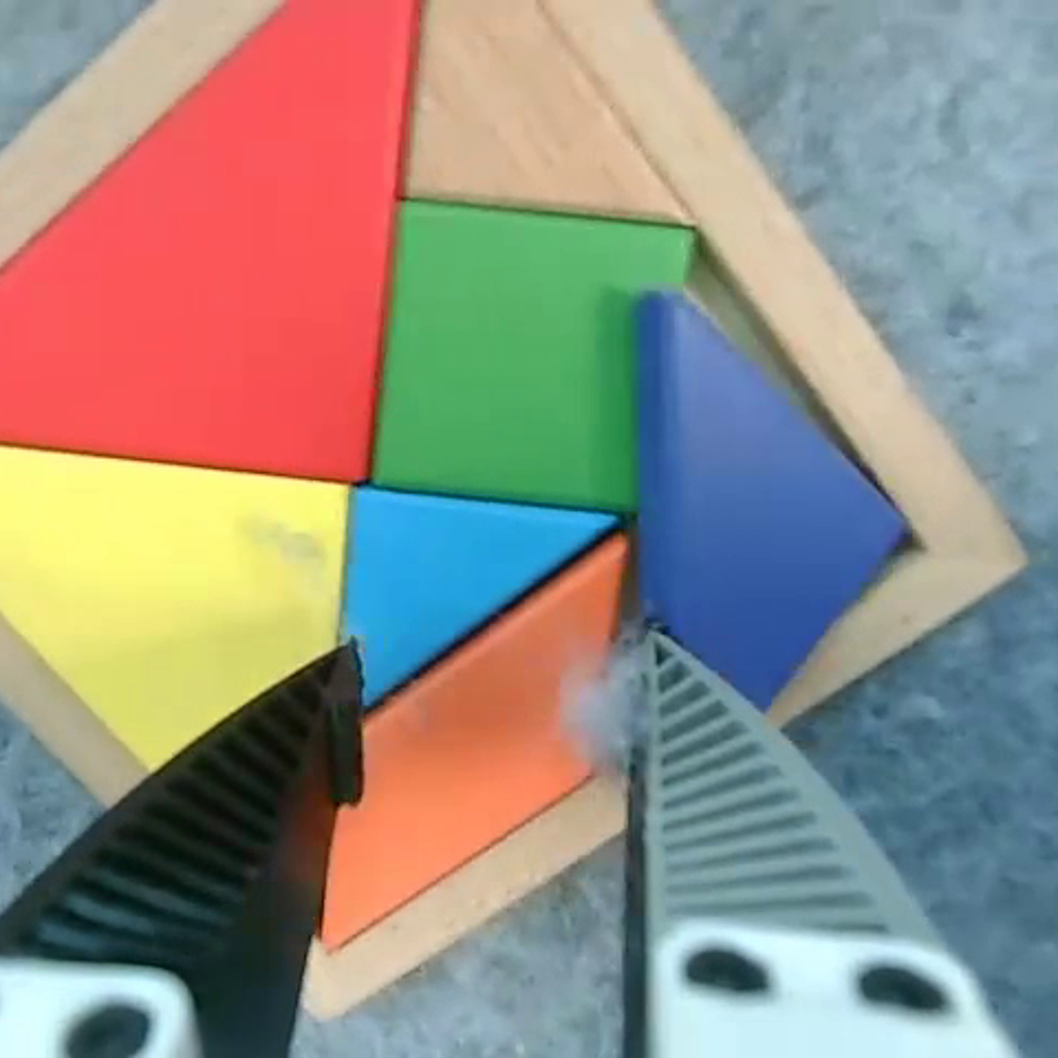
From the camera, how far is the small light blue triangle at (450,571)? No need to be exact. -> About 13 centimetres from the camera.
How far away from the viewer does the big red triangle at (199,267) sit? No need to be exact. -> The depth is 12 centimetres.
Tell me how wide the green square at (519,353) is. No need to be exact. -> Around 3 centimetres, I'd say.
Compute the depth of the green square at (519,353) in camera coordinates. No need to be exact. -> About 12 centimetres.
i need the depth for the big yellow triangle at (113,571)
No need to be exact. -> Close to 13 centimetres.
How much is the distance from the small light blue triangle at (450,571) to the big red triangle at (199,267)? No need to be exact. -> 5 centimetres
